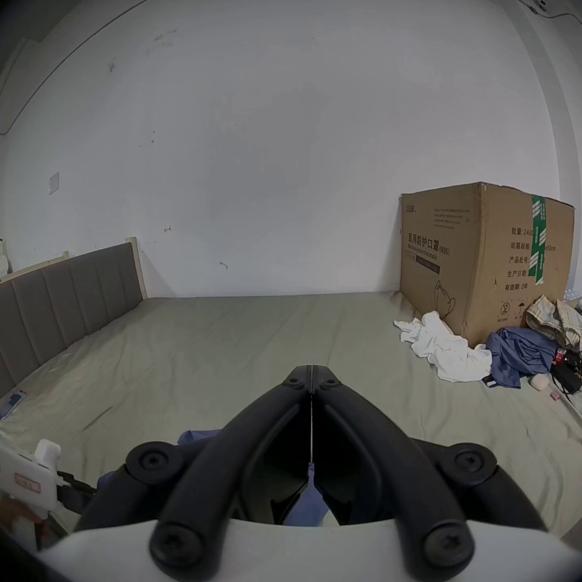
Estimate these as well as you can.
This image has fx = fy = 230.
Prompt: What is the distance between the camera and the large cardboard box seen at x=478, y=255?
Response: 49.6 cm.

